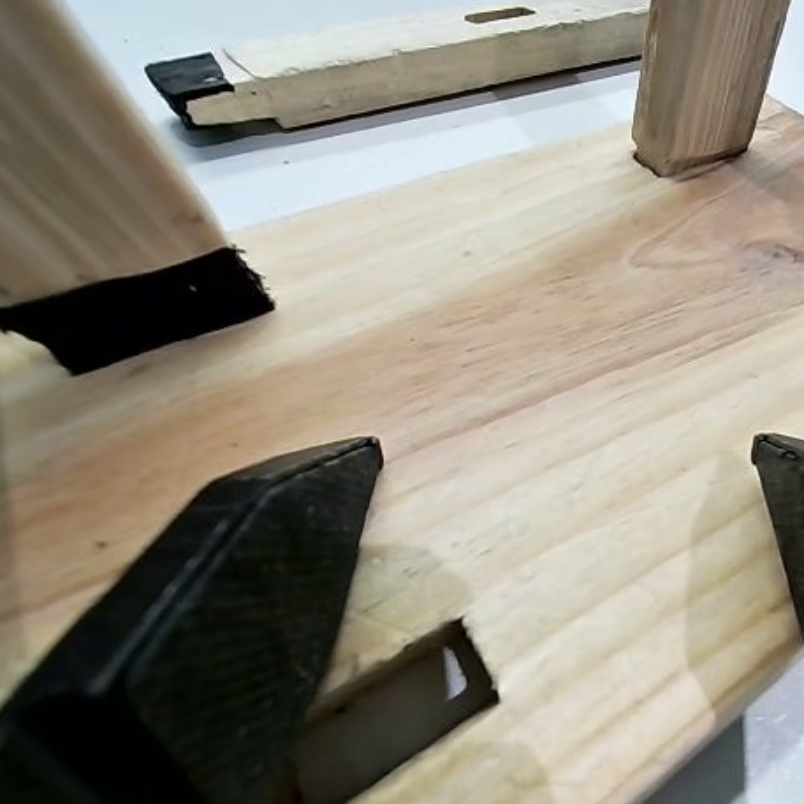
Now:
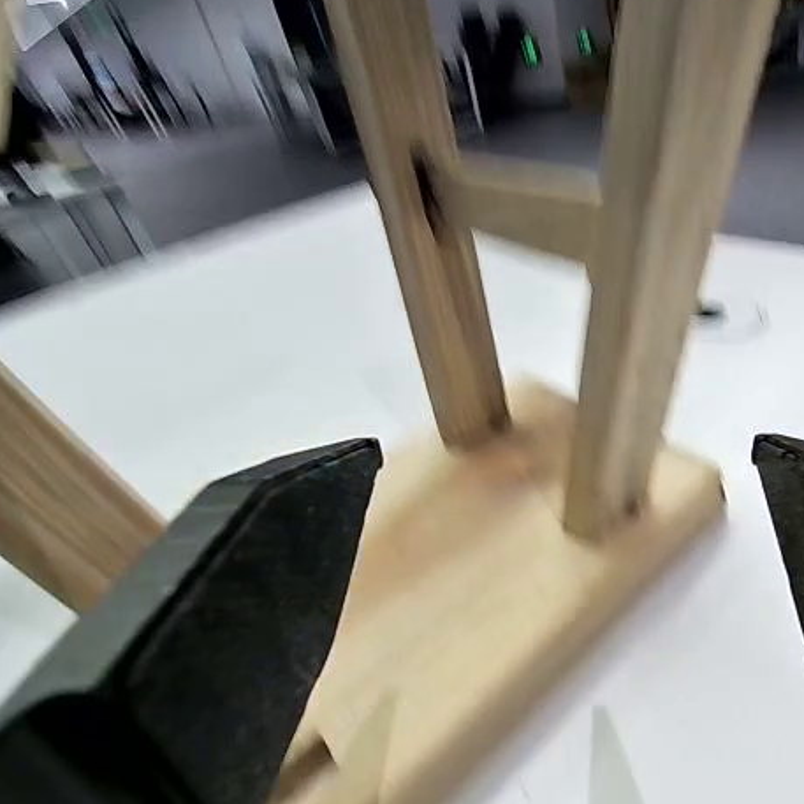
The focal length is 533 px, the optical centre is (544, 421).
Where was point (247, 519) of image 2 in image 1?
on the gripper
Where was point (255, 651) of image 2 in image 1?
on the gripper
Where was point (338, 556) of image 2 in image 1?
on the gripper
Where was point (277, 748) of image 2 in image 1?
on the gripper
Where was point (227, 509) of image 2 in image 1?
on the gripper
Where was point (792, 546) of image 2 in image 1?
on the gripper
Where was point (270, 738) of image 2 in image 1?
on the gripper
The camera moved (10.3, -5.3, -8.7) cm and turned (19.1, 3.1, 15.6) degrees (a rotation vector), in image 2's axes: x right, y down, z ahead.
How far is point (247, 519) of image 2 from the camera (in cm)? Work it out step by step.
In image 1: it moves with the camera, so can't triangulate
Depth ≈ 6.3 cm
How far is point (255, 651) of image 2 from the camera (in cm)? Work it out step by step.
In image 1: it moves with the camera, so can't triangulate
Depth ≈ 6.3 cm
